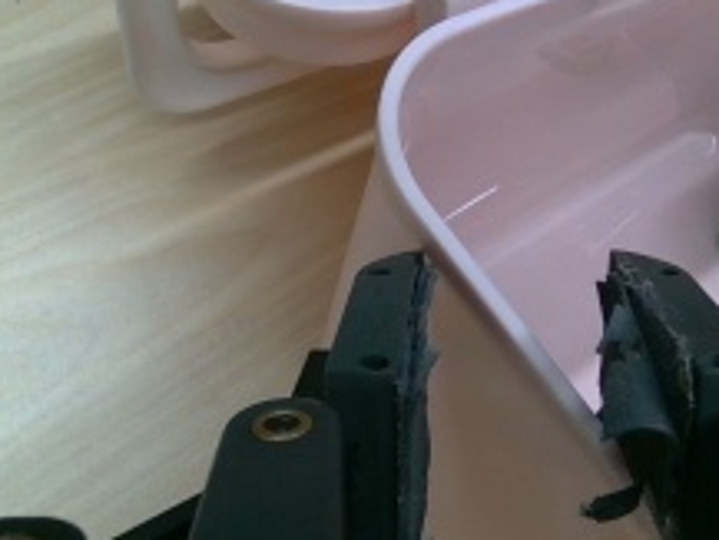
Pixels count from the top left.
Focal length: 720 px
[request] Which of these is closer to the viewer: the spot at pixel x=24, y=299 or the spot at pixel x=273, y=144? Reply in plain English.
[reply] Closer: the spot at pixel x=24, y=299
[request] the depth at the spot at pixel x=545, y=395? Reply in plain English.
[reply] About 8.3 centimeters.
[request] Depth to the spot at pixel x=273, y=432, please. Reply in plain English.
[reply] Close to 7.0 centimeters.
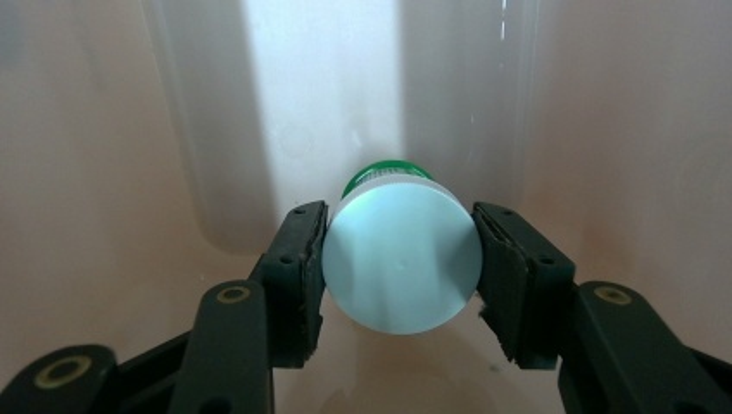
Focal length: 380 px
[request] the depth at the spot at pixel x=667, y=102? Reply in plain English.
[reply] About 15.5 centimeters.
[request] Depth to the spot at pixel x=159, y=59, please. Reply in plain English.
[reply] Close to 13.9 centimeters.
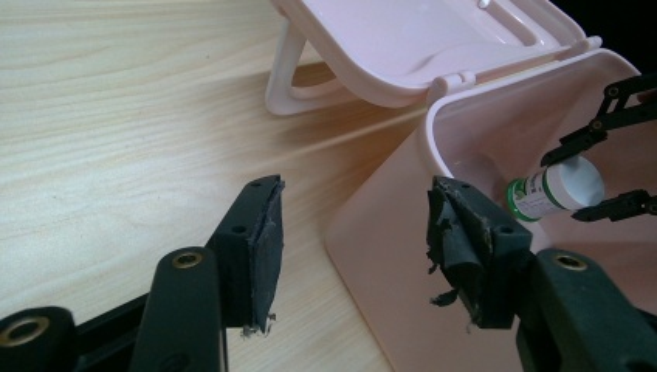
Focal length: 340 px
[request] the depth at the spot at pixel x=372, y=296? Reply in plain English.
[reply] About 19.6 centimeters.
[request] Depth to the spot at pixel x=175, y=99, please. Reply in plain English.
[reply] Close to 23.7 centimeters.
